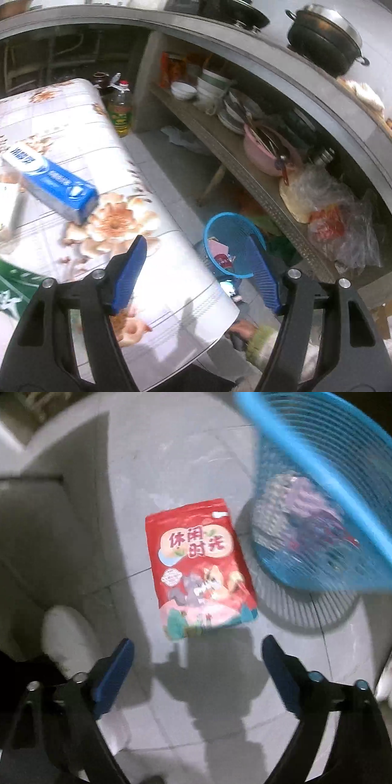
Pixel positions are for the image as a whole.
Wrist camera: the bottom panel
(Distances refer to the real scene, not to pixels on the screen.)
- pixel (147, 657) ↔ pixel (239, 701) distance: 6 in
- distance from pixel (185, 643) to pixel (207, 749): 7 in
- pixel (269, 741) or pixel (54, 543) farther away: pixel (54, 543)
